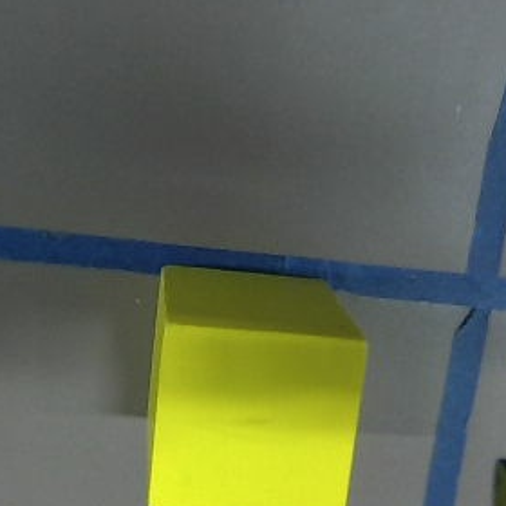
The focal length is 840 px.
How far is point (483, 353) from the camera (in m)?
0.255
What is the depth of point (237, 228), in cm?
24.6
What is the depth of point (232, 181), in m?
0.244
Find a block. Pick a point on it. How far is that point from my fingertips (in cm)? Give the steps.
Where the fingertips would meet: pixel (232, 484), depth ~ 16.0 cm
Block: pixel (261, 356), depth ~ 20.0 cm
Ahead = object depth - fingertip depth = 20.0 - 16.0 = 4.0 cm
Right of the fingertips ~ 1.0 cm
Down from the fingertips ~ -1.6 cm
Total distance = sqrt(ahead**2 + right**2 + down**2) = sqrt(4.0**2 + 1.0**2 + (-1.6)**2) = 4.4 cm
